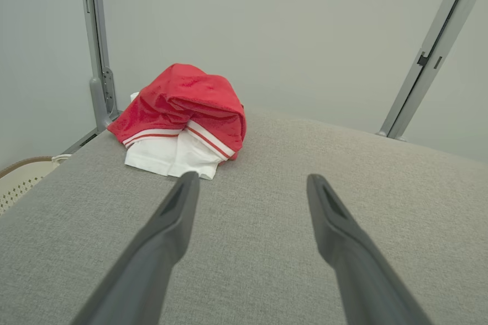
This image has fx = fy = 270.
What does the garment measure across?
About 15.8 cm
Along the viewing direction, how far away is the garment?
About 36.1 cm
